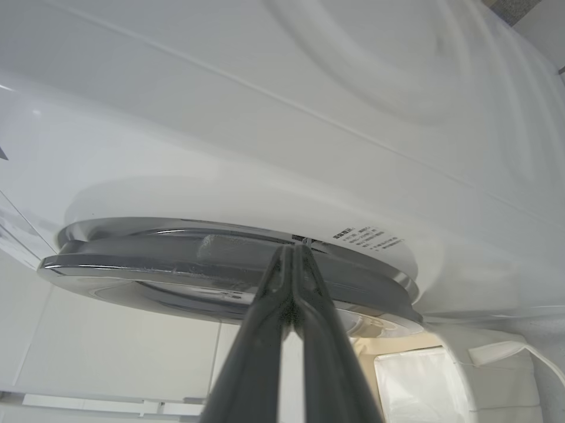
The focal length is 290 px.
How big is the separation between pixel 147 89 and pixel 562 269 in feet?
1.31

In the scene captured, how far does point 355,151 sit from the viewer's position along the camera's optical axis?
0.684 ft

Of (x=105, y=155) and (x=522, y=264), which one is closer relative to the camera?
(x=105, y=155)

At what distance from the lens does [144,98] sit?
0.516 feet

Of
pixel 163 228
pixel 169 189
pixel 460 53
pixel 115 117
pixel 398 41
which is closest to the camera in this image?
pixel 115 117

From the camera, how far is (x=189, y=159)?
176 mm

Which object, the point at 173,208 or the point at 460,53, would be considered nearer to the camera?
the point at 173,208

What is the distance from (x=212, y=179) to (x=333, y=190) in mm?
77

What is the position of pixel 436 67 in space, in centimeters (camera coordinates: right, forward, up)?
(17.4, 32.9, 16.4)

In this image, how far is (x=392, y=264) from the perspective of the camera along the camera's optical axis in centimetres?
24.9

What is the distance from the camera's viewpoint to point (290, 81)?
20.9 centimetres

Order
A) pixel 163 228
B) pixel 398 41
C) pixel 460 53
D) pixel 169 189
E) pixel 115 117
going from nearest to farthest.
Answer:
pixel 115 117, pixel 169 189, pixel 163 228, pixel 398 41, pixel 460 53

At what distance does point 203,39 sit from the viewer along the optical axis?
0.622ft

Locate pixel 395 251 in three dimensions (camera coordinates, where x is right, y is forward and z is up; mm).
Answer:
(93, 233, -33)

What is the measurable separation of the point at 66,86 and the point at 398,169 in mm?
209

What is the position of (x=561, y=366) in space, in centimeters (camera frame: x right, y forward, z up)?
(45.5, 41.6, -25.2)

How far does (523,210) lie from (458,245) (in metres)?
0.12

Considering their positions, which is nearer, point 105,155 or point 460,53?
point 105,155

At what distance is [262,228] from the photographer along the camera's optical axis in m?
0.23

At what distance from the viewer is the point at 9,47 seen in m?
0.14

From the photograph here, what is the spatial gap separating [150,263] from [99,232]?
0.09 meters

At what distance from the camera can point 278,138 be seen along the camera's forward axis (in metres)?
0.18

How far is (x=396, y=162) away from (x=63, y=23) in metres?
0.22
